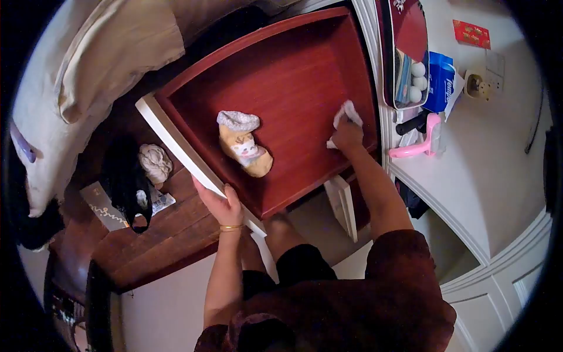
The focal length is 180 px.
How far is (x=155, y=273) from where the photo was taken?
106.9 centimetres

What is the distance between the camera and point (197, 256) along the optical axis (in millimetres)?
1102

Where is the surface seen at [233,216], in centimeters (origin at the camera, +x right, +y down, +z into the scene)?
(-9.9, 8.9, 35.3)

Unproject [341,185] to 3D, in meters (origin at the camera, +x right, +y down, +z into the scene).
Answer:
(0.176, 0.038, 0.512)

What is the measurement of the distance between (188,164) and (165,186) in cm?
68.1

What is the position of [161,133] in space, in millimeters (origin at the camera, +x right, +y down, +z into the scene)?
(-196, -63, 240)

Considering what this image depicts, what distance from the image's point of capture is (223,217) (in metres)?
0.35

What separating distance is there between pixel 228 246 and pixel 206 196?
4.45 inches

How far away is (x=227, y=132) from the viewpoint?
1.357 feet

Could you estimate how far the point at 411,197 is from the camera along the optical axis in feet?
1.64

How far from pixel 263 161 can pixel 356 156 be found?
25.1cm

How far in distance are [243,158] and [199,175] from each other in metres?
0.16

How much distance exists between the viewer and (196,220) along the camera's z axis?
1029mm

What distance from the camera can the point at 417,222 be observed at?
0.66 m

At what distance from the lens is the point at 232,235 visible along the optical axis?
1.174 feet

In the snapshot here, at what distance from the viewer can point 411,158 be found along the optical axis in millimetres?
391
